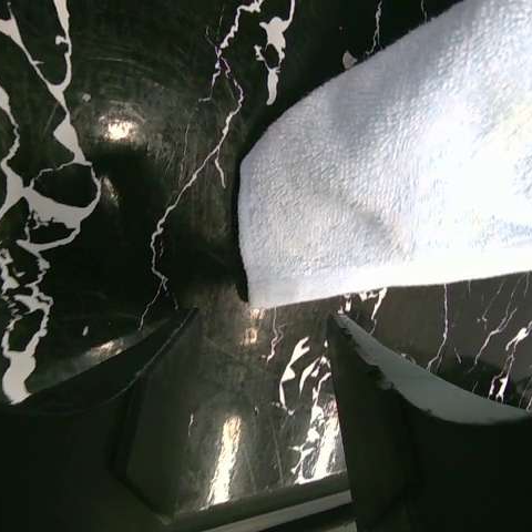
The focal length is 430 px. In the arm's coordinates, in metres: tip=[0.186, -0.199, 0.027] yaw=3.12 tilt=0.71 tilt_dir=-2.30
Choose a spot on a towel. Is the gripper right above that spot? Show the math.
Towel: pixel (459, 157)
Where the gripper would land: (237, 302)
Offset right in the picture ≈ 0.056 m
Offset up in the picture ≈ 0.056 m
Picture right, in the arm's axes = (cos(yaw), sin(yaw)) = (cos(3.12), sin(3.12)) = (-1.000, 0.022)
Picture up, in the arm's axes = (-sin(yaw), cos(yaw)) = (-0.022, -1.000)
Move = offset right · picture right + offset up · picture up = 0.056 · (-1.000, 0.022) + 0.056 · (-0.022, -1.000) = (-0.057, -0.055) m
Goal = tip + move = (0.186, -0.199) + (-0.057, -0.055) = (0.129, -0.254) m
Distance to move = √((-0.057)² + (-0.055)²) = 0.079 m
Lined up (within 0.02 m)? 0.079 ≥ 0.02, so no
